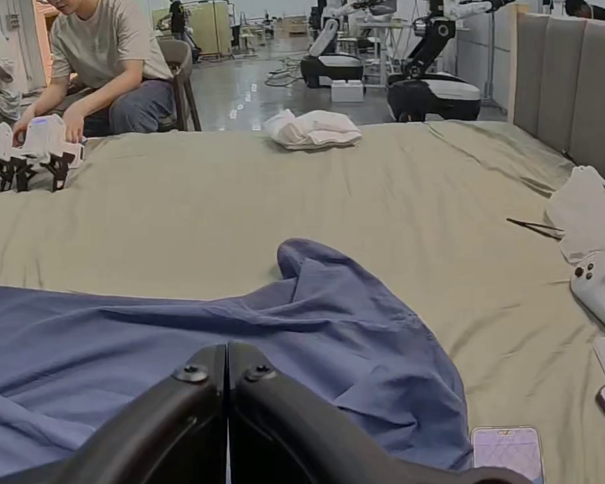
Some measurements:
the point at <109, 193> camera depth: 73.0cm
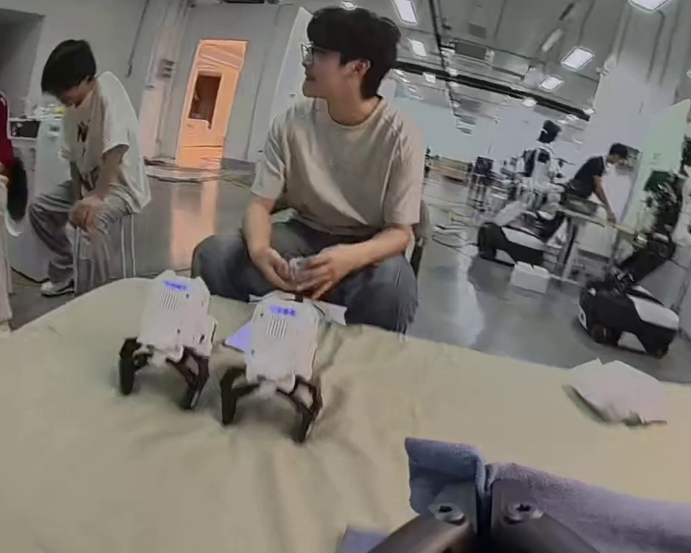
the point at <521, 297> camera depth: 299.0cm
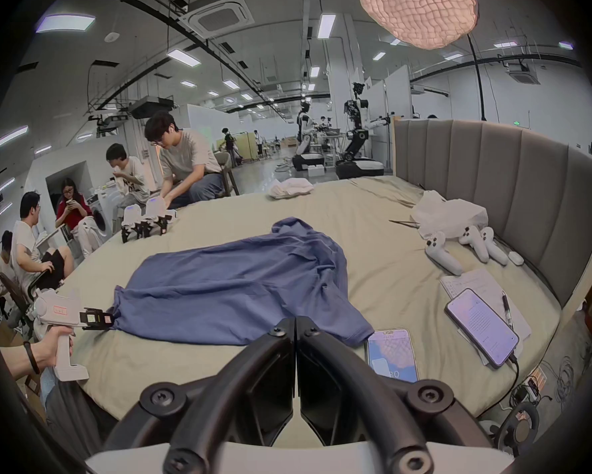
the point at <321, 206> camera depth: 75.1cm
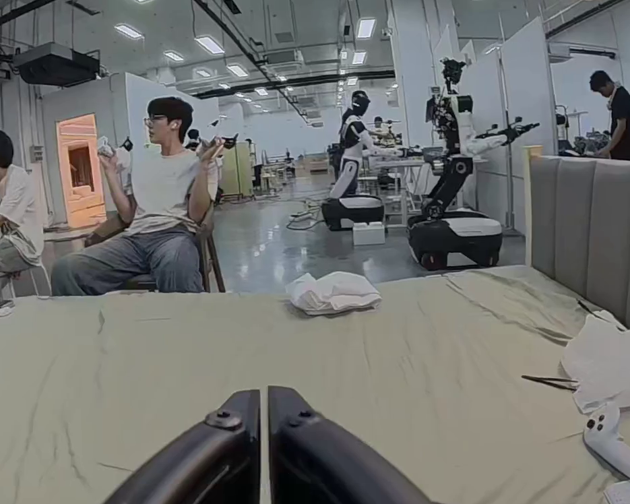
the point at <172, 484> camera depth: 6.2cm
